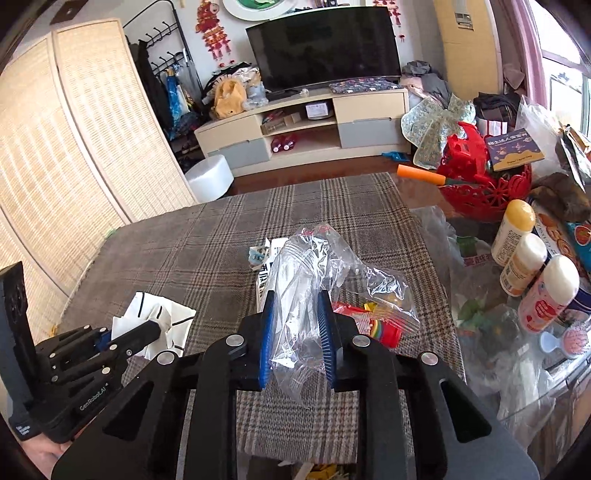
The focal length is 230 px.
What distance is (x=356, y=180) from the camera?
0.50 m

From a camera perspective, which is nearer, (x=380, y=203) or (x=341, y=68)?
(x=380, y=203)

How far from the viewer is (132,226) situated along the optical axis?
0.67 meters

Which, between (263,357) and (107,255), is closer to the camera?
(263,357)

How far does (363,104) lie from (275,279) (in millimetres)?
1421

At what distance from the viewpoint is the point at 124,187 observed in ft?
2.67

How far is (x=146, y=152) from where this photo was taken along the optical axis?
3.040ft

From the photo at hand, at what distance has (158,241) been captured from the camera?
0.53 m

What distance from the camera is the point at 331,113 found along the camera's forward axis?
4.285 feet

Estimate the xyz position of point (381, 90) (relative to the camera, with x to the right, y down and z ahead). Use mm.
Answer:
(520, -922, 1080)

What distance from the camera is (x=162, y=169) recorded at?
1050mm

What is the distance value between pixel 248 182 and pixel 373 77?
126.5 cm

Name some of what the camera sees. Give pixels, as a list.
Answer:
- crumpled clear plastic bag (307,281)

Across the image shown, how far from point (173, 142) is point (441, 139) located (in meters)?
2.18

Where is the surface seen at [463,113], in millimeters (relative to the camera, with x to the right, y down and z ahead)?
(1018, -787, 925)

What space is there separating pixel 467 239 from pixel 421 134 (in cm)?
109.7

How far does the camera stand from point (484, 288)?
0.30 meters
